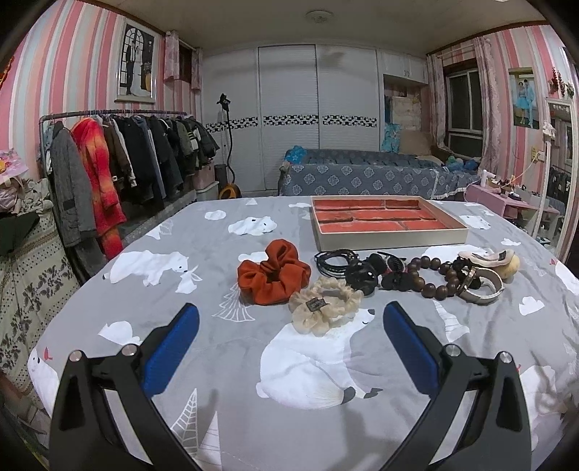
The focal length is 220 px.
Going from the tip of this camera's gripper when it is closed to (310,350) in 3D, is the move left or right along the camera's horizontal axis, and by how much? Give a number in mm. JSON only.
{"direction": "right", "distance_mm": 21}

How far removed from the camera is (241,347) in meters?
0.207

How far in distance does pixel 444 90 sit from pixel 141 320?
404.4 centimetres

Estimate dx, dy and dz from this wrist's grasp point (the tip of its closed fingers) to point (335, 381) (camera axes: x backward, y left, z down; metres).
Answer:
(-0.036, -0.041, 0.093)

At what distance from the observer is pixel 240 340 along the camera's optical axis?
0.703ft

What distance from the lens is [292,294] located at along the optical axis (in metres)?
0.264

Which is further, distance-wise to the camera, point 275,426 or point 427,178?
point 427,178

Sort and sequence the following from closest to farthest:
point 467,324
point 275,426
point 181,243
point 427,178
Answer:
point 275,426, point 467,324, point 181,243, point 427,178

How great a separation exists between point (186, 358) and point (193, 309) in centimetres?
13.6

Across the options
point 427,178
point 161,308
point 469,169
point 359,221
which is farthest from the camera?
point 469,169

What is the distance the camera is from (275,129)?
3243mm

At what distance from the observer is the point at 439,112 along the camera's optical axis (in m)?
2.437

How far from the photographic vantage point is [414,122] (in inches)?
120.34

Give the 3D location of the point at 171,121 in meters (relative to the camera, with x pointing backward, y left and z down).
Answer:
(-1.760, 1.173, -1.158)

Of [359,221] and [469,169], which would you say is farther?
[469,169]

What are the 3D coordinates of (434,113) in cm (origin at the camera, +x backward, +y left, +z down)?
(-258.7, -230.9, -198.7)

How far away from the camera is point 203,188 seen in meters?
2.778

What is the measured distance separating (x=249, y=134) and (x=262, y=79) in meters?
0.953

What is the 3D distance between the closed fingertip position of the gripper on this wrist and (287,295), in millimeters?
138

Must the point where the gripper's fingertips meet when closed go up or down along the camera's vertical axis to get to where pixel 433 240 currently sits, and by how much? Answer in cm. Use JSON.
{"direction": "up", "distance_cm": 3.0}

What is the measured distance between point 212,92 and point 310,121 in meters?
1.724

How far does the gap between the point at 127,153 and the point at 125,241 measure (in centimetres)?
62.1

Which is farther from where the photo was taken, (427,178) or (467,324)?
(427,178)

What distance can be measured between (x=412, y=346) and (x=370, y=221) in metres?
0.443

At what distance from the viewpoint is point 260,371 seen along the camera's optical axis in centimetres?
18.0

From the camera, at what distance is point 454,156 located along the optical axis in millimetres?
2445

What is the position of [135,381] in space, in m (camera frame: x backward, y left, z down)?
(-0.046, 0.048, 0.044)
